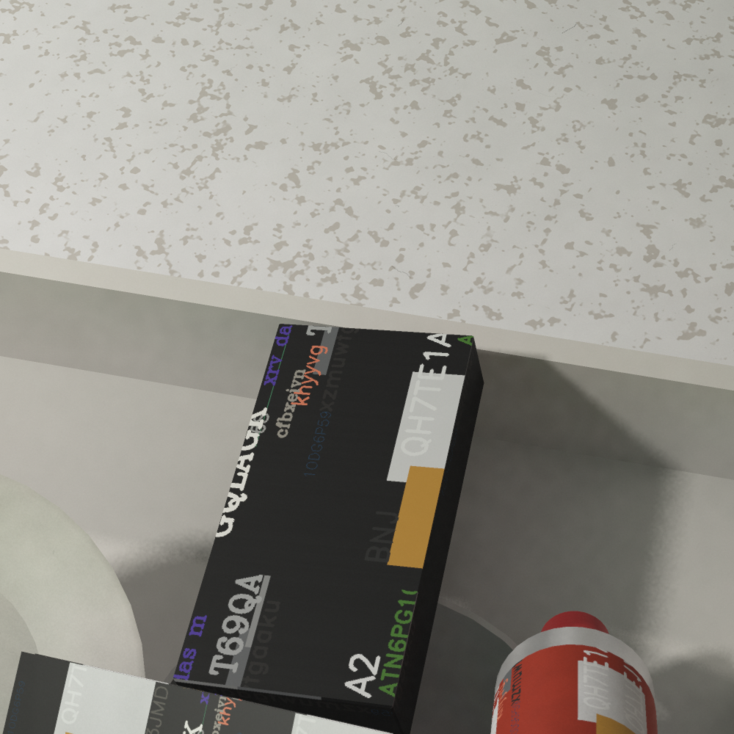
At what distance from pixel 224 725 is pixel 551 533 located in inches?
9.50

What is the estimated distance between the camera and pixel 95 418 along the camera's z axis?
33.17 inches

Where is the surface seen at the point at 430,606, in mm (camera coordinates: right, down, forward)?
(26, 99, 695)

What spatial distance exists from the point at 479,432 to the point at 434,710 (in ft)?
0.505

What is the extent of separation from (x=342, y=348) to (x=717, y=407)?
177mm

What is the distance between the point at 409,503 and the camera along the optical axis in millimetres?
696

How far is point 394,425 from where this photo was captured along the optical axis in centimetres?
72.1

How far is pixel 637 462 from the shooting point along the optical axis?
0.824 meters

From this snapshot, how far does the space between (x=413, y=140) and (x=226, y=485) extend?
9.95 inches

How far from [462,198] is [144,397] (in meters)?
0.215

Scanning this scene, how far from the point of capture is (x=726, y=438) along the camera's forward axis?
0.793 m

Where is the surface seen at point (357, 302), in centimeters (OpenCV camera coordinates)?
(-0.5, -3.4, 88.9)

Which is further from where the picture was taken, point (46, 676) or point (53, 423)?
point (53, 423)

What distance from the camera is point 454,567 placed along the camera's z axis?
79.1 centimetres

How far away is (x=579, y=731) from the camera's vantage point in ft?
1.943

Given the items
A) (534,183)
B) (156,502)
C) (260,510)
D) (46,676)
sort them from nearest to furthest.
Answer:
(46,676) < (260,510) < (156,502) < (534,183)

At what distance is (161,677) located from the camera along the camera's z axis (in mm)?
758

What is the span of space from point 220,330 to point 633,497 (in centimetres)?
21.6

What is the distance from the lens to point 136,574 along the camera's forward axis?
790 millimetres

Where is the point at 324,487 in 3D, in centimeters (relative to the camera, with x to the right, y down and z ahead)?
(-1.8, 5.1, 70.9)

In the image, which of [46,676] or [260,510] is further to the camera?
[260,510]

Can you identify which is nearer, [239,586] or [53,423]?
[239,586]

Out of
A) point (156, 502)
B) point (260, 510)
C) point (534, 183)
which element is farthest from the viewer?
point (534, 183)
